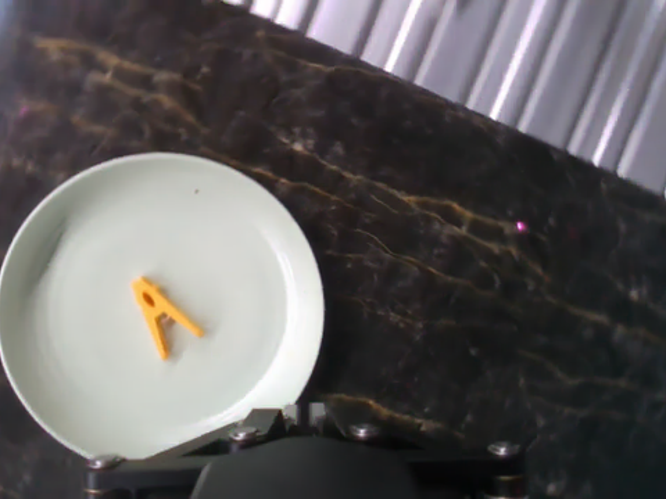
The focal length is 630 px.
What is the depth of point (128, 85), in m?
0.409
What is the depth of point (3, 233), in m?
0.403
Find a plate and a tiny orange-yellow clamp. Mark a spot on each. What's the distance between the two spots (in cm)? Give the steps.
Plate: pixel (163, 216), depth ≈ 40.8 cm
Tiny orange-yellow clamp: pixel (156, 307), depth ≈ 40.0 cm
Offset across the image ≈ 5.8 cm
Depth offset = 40.8 - 40.0 = 0.8 cm
Straight-line distance = √(offset across the image² + depth offset²) = √(5.8² + 0.8²) = 5.9 cm
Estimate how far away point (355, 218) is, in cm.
42.4
